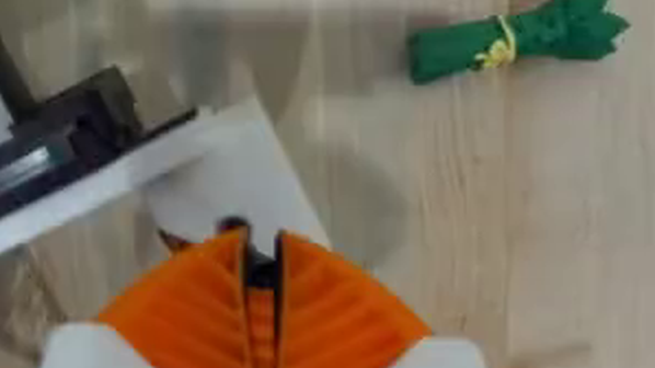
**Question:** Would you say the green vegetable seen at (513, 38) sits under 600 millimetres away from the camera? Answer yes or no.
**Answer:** Yes.

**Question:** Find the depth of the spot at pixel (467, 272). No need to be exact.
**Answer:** 425 millimetres.

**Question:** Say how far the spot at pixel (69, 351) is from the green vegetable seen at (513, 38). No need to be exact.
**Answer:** 299 millimetres.

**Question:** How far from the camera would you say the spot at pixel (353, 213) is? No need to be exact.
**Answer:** 412 millimetres.

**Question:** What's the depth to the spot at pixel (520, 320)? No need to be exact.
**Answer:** 434 millimetres.

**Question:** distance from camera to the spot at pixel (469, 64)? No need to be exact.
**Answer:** 384 millimetres.

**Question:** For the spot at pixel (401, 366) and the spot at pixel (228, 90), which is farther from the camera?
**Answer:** The spot at pixel (228, 90).

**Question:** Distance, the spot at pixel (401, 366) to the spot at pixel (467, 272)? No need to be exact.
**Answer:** 297 millimetres.

